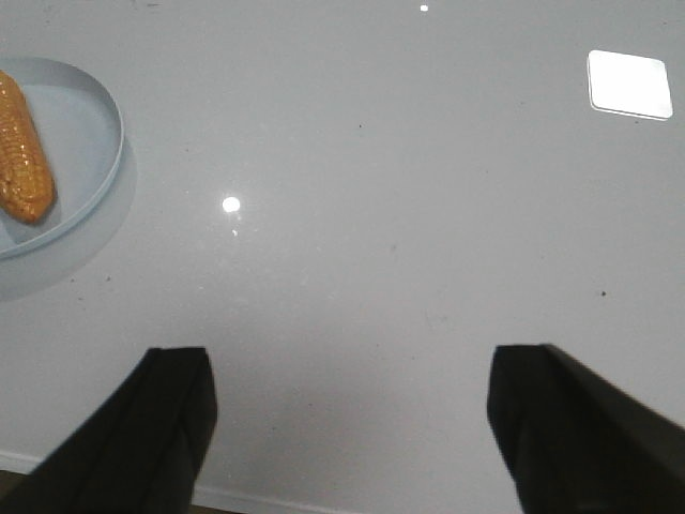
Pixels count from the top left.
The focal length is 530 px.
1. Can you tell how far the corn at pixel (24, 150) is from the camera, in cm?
36.8 centimetres
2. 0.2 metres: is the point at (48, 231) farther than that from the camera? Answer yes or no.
yes
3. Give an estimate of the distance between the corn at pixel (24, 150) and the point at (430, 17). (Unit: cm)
36.6 centimetres
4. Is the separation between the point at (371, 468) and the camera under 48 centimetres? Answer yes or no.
yes
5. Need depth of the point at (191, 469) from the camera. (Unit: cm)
9.2 centimetres
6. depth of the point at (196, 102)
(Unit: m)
0.440 metres
